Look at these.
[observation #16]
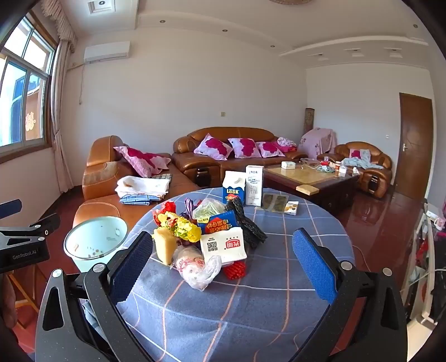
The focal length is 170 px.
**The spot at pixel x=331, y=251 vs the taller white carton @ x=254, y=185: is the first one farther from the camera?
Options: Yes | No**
No

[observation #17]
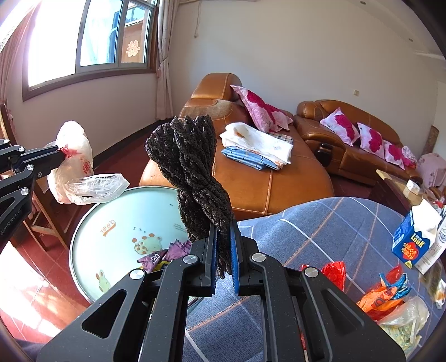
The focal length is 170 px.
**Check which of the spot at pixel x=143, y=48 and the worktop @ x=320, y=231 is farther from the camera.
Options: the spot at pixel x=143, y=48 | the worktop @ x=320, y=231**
the spot at pixel x=143, y=48

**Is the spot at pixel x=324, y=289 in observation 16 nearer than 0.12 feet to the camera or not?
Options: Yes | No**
No

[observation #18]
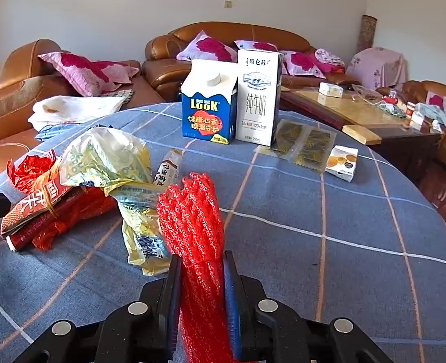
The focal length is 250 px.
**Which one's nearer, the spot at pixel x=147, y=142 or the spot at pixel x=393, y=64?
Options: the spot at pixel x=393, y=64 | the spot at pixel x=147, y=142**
the spot at pixel x=147, y=142

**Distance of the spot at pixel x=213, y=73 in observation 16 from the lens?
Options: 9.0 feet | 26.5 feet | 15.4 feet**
9.0 feet

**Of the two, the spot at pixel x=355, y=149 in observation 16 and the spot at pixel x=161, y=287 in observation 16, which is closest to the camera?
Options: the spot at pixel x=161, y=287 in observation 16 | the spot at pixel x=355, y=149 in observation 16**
the spot at pixel x=161, y=287 in observation 16

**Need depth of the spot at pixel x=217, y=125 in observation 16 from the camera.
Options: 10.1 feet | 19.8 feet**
10.1 feet

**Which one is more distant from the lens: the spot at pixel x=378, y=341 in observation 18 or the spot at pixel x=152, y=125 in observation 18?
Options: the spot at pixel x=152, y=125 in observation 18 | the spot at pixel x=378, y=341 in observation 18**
the spot at pixel x=152, y=125 in observation 18

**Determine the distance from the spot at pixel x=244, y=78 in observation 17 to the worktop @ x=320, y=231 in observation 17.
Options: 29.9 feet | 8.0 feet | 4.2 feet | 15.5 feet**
8.0 feet

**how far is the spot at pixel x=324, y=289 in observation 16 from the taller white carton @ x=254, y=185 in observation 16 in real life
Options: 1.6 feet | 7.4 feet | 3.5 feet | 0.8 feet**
1.6 feet

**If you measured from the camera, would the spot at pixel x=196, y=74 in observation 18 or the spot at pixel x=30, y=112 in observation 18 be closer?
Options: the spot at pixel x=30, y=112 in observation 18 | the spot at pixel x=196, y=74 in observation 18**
the spot at pixel x=196, y=74 in observation 18

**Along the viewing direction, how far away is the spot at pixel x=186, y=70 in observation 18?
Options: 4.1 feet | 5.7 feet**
5.7 feet

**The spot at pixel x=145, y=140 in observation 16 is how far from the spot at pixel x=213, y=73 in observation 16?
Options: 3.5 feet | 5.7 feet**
5.7 feet

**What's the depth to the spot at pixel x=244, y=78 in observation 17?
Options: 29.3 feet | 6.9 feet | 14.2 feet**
6.9 feet

